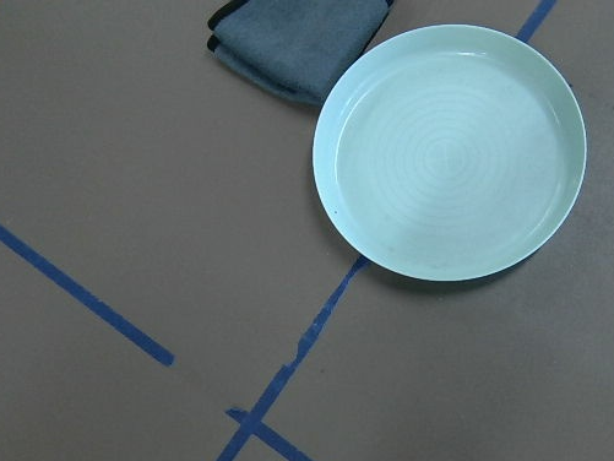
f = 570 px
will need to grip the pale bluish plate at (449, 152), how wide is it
188 mm
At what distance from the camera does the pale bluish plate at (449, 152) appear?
404 mm
